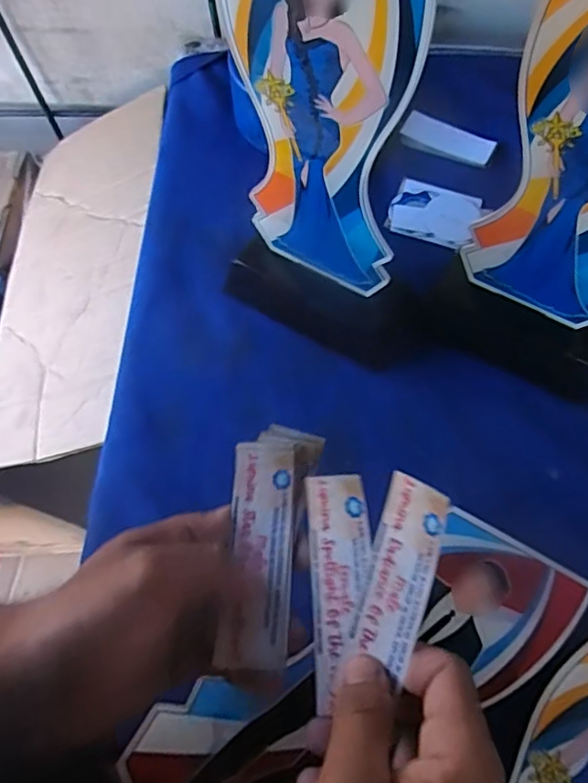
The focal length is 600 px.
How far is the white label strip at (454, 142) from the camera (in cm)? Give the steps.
Opposite edges: (403, 124), (490, 158)
Physical span ≈ 8.3 cm
Apparent span = √((490 - 403)² + (158 - 124)²) = 93 px
Distance from the camera = focal length · physical span / apparent span = 600 · 8.3 / 93 = 53.5 cm
